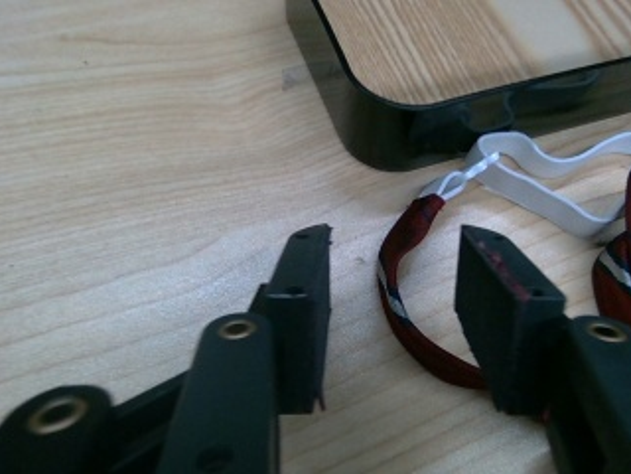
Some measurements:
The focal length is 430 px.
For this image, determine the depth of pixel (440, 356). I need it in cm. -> about 10.5 cm
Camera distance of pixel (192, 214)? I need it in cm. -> about 13.0 cm
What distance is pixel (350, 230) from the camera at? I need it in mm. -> about 129 mm
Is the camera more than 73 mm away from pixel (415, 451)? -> yes
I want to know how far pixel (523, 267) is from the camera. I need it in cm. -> about 7.6 cm
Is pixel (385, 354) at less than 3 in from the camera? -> no
